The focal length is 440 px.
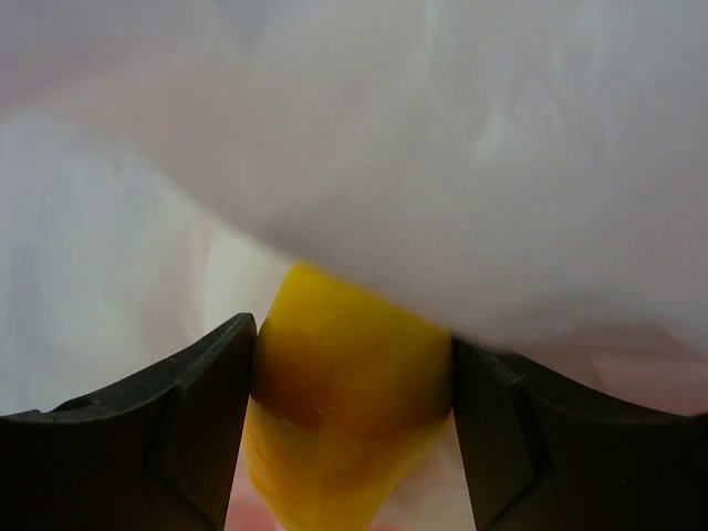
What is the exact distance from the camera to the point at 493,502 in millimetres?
96

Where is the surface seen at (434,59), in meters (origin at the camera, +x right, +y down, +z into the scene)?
(0.028, -0.068, 0.145)

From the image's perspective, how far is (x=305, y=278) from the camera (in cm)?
12.0

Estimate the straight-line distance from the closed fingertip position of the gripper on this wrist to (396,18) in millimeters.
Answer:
108

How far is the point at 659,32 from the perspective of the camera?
112mm

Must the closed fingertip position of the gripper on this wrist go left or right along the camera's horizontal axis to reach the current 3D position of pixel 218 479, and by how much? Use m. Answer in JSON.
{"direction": "left", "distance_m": 0.033}

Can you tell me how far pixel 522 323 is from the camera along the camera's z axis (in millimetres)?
122

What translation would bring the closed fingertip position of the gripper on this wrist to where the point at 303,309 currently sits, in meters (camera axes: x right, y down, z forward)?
(-0.012, -0.009, -0.034)

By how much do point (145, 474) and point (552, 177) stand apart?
0.123 m

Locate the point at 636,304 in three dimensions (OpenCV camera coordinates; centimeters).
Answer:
(7.5, 1.1, 11.3)

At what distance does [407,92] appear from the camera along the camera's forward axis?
15.0cm

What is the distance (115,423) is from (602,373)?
0.115m

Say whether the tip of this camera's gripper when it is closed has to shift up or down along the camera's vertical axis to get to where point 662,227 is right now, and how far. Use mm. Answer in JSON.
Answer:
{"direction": "up", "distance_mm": 30}

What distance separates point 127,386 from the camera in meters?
0.087

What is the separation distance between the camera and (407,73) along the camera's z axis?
0.150 metres

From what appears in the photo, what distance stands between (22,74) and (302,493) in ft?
0.937

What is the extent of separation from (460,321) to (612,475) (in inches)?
2.97

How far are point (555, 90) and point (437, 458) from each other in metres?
0.118

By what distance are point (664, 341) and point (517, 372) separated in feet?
0.163

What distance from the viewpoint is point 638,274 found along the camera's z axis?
0.372ft

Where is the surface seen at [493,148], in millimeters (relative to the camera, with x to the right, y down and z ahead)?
(44, -35, 134)

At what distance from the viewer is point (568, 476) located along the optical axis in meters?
0.063
